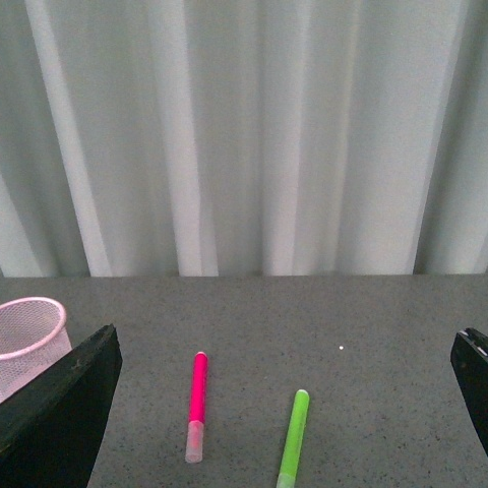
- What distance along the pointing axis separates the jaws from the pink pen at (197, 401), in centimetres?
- 20.8 centimetres
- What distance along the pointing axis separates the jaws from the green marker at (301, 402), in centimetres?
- 20.7 centimetres
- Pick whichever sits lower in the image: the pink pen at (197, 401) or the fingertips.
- the pink pen at (197, 401)
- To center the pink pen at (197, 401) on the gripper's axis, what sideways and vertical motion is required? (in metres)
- left 0.059 metres, then down 0.276 metres
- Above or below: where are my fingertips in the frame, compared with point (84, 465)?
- above
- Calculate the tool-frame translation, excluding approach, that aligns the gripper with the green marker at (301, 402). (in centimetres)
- right 4.8 centimetres, then down 27.7 centimetres
